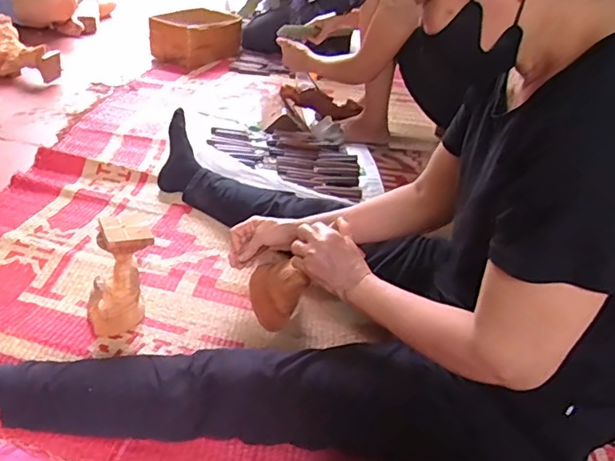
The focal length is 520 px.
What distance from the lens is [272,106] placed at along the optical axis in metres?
1.55

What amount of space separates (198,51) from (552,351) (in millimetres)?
1708

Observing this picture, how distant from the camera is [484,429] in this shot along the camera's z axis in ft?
2.10

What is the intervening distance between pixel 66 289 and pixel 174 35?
1267mm

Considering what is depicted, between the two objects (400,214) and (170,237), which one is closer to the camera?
(400,214)

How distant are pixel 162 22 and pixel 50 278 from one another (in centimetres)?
128.1

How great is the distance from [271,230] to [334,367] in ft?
0.90

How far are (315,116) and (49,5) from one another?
4.379ft

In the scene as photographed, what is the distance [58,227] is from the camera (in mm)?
1013

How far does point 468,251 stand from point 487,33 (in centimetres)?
26.3

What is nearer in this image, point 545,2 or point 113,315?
point 545,2

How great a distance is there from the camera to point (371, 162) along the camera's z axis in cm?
140.2

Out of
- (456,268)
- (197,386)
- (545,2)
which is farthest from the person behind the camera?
(456,268)

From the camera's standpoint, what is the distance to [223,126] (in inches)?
59.14

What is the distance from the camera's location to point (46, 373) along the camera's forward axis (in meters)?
0.64

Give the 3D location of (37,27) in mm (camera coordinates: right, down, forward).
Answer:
(-1162, -874, 2098)

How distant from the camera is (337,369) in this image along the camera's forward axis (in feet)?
2.22

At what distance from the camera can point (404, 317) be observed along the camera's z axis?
64.9cm

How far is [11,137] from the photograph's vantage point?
4.296 feet

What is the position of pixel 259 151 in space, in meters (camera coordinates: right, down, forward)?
(-0.133, -0.212, 1.381)

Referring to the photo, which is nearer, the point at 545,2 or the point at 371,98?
the point at 545,2

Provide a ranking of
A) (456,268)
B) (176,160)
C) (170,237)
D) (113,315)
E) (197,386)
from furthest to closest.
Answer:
1. (176,160)
2. (170,237)
3. (113,315)
4. (456,268)
5. (197,386)

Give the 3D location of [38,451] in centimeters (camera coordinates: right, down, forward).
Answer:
(-33.7, 27.8, 61.1)
